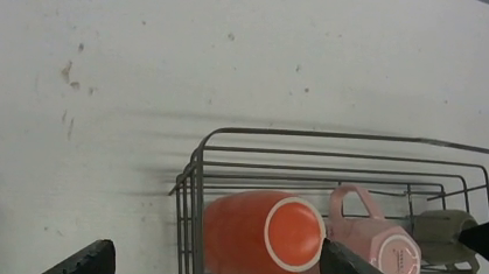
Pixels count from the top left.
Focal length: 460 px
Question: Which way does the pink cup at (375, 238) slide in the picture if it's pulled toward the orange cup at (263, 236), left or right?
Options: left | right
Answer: left

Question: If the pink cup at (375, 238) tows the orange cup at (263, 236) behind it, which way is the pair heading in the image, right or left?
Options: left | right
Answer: right

